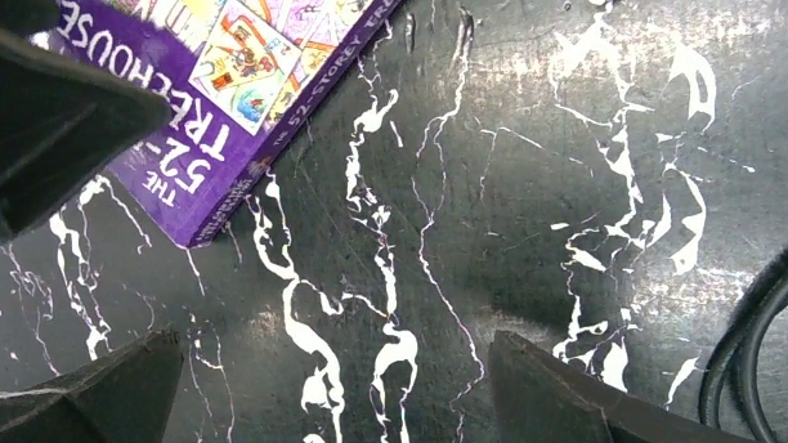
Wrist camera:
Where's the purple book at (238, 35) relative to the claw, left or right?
Left.
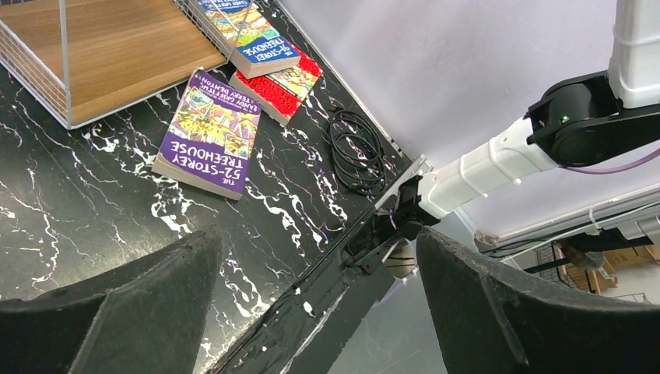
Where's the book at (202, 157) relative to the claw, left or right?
Left.
